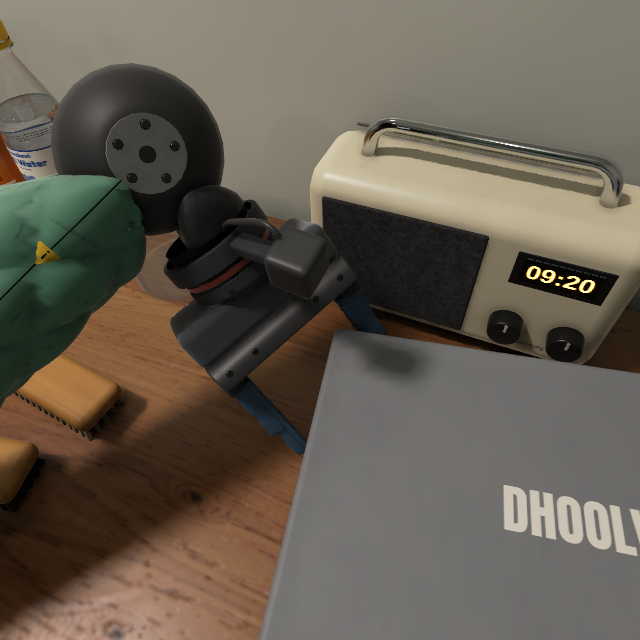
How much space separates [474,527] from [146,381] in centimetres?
31.3

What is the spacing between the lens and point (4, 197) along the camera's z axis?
0.761ft

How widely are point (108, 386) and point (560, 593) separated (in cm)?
34.1

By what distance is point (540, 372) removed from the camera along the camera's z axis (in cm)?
30.6

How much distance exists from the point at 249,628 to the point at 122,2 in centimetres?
55.9

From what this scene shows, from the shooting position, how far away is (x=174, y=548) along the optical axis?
1.181 feet

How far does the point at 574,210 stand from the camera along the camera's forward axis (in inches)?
13.69

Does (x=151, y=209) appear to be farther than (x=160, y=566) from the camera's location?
No

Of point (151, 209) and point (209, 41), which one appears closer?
point (151, 209)

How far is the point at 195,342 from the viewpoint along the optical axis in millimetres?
292

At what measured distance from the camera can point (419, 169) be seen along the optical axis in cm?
38.3

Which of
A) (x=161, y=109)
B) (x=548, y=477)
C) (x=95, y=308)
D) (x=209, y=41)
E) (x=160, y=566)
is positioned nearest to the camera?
(x=161, y=109)

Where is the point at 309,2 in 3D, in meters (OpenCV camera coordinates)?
(-0.009, -0.267, 0.419)

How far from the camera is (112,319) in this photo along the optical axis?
0.50 meters

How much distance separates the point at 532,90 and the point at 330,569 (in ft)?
1.25

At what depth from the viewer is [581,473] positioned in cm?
26.6

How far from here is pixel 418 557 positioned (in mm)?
242

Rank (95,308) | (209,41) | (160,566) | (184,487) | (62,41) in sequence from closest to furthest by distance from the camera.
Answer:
1. (95,308)
2. (160,566)
3. (184,487)
4. (209,41)
5. (62,41)

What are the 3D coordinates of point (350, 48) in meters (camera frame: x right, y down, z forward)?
(0.027, -0.236, 0.434)

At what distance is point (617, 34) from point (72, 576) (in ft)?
1.77

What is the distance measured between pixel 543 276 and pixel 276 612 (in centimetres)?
28.3

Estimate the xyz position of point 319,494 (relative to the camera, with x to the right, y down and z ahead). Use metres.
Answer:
(0.000, 0.092, 0.262)
